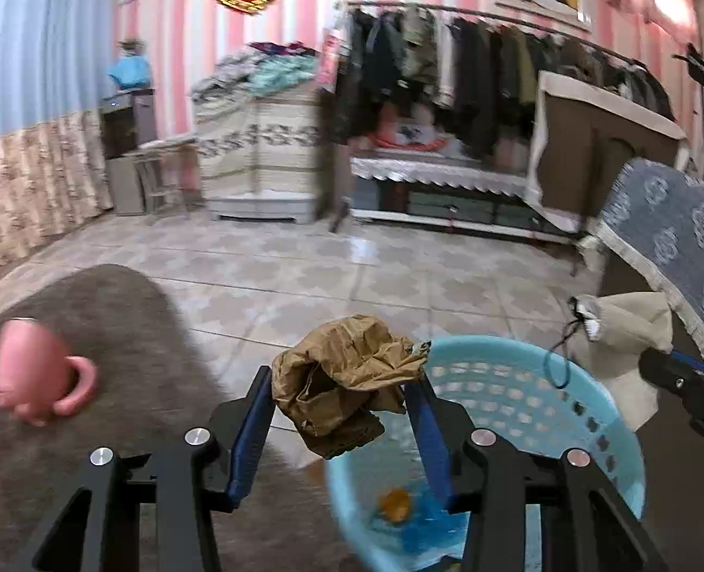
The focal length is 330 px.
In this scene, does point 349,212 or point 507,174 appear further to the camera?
point 349,212

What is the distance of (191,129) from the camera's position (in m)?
2.19

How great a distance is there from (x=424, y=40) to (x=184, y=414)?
1741mm

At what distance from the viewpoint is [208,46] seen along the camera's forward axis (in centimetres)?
184.0

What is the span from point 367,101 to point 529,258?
47.73 inches

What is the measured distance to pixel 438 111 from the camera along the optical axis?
1.79 m

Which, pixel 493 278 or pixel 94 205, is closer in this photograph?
pixel 493 278

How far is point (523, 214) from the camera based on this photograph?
1.77 m

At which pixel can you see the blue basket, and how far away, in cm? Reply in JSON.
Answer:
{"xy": [610, 434], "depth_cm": 20.5}

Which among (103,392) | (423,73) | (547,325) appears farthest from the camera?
(423,73)

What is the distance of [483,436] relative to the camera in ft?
0.24

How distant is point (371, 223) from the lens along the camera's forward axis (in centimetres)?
198.5

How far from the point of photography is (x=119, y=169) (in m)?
2.09

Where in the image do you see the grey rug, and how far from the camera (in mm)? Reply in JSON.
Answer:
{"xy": [123, 326], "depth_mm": 278}

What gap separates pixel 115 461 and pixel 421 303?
4.091 ft

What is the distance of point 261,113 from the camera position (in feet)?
5.34

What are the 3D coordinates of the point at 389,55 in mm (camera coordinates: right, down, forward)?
(201, -1165, 1400)

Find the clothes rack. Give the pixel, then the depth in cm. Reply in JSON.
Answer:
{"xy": [490, 56], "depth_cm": 129.2}

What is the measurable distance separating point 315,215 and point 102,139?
1991 millimetres

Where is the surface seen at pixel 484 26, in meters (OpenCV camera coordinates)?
(0.725, -1.383, 1.284)
